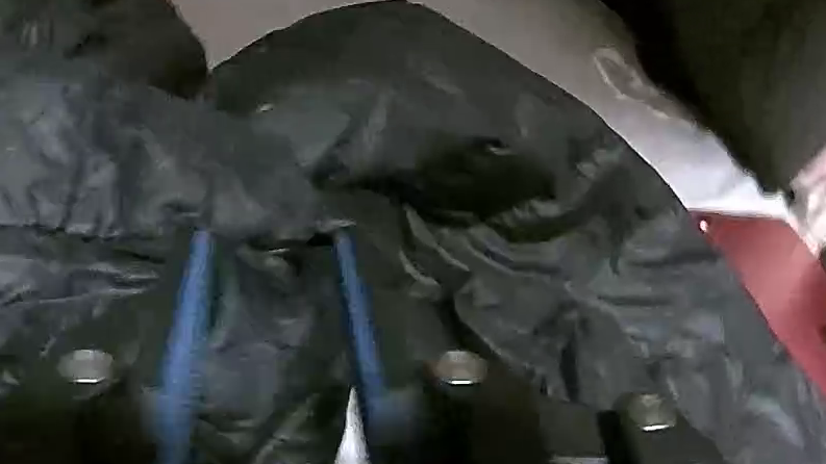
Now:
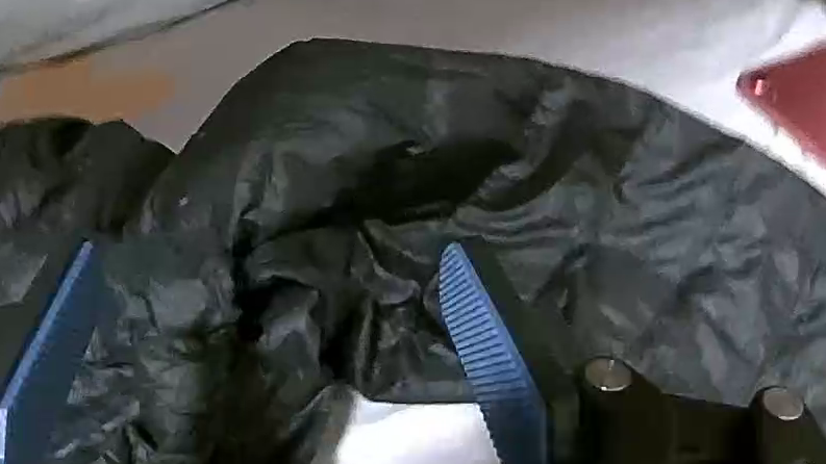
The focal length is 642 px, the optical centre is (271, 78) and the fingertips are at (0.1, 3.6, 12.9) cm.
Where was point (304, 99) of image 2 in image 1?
[413, 54]
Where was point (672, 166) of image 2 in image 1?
[663, 257]
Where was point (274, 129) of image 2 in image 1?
[381, 71]
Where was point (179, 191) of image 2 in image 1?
[254, 95]
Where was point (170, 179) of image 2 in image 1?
[227, 80]
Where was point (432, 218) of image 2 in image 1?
[450, 226]
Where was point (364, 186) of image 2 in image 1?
[433, 167]
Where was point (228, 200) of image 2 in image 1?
[318, 123]
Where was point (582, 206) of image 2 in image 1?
[579, 263]
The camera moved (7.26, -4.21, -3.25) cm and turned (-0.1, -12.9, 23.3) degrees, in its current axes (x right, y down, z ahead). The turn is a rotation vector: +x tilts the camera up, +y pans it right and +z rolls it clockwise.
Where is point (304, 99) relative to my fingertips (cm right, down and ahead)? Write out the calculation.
Same point in image 1: (413, 54)
Lens distortion: small
Corrected for the turn = (413, 54) rotated by (0.1, 12.9, -23.3) degrees = (547, -38)
Disparity in x = 547 - 304 = 243 px
Pixels from centre = 547 - 271 = 276 px
Depth = (focal length · move right - pixels from centre · move ahead) / disparity = (642 · 7.26 - 276 · (-3.25)) / 243 = (4660.92 - (-897)) / 243 = 5557.92 / 243 = 22.9 cm
Right of the camera = (x - centre x) · depth / focal length = (304 - 271) · 22.9 / 642 = 1.2 cm
Down from the camera = (y - centre y) · depth / focal length = (99 - 78) · 22.9 / 642 = 0.7 cm
Offset = (right, down, depth) - fingertips = (1.2, 0.7, 22.9) - (0.1, 3.6, 12.9) = (1.1, -2.9, 10.0) cm
Between the fingers? no
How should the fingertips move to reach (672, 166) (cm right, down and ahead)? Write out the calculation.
Same point in image 1: (663, 257)
Lens distortion: too large to triangulate
Depth ≈ 22.0 cm
Right of the camera ≈ 16.1 cm
Down from the camera ≈ 3.6 cm
Offset = (right, down, depth) - fingertips = (16.1, 3.6, 22.0) - (0.1, 3.6, 12.9) = (16.0, 0.0, 9.1) cm
Between the fingers? no
